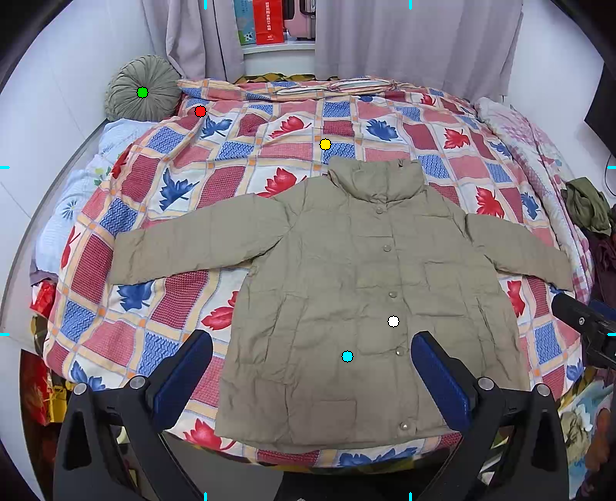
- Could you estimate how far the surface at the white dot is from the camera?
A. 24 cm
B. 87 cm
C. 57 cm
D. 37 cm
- D
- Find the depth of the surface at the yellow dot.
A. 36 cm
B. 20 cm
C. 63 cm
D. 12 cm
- C
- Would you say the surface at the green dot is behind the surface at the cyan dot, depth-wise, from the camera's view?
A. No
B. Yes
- B
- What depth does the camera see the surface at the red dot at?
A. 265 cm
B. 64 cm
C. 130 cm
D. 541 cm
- B
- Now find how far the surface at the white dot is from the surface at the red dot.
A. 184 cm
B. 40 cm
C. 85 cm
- C
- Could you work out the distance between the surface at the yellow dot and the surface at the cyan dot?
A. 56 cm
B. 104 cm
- A
